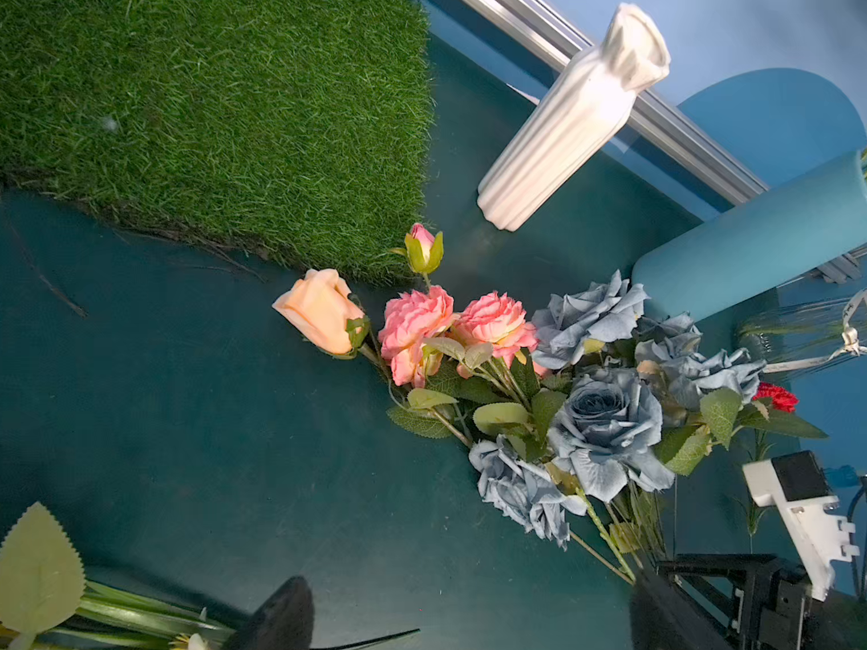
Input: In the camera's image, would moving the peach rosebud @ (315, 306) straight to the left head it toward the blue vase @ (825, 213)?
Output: no
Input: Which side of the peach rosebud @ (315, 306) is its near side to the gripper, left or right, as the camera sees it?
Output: right
